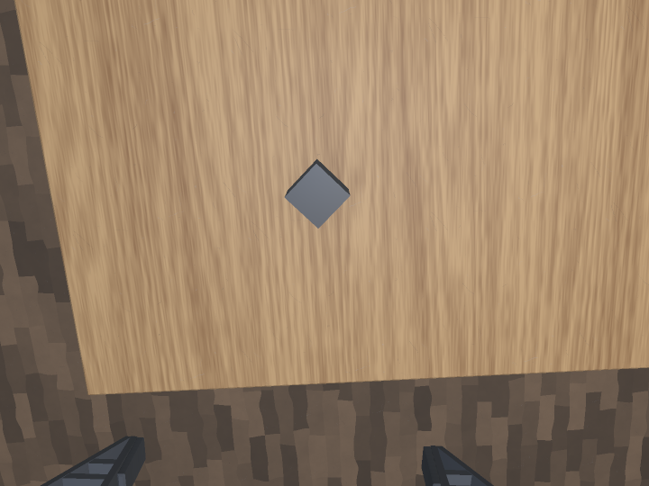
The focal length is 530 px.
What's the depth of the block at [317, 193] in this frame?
42.7 centimetres
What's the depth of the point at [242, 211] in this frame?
46.8 centimetres
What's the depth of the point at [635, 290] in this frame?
48.6 centimetres
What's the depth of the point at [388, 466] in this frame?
156.9 centimetres
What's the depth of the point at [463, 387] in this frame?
150.3 centimetres
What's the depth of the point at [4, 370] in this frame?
149.4 centimetres
